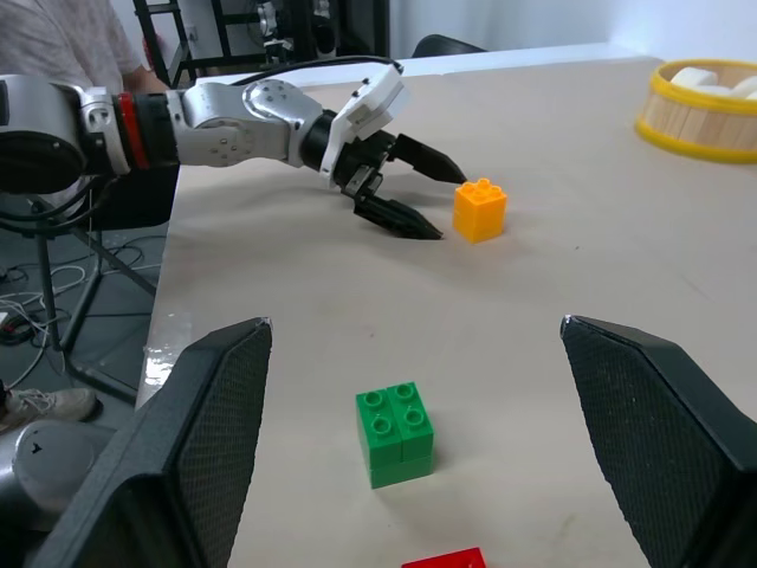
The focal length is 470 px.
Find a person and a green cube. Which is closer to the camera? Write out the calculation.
Person: pixel (59, 34), depth ≈ 82.1 cm
Green cube: pixel (398, 433), depth ≈ 21.2 cm
Compare the depths: 21.2 < 82.1
Closer: green cube
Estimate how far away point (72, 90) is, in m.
0.338
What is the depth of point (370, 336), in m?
0.303
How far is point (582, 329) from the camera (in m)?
0.093
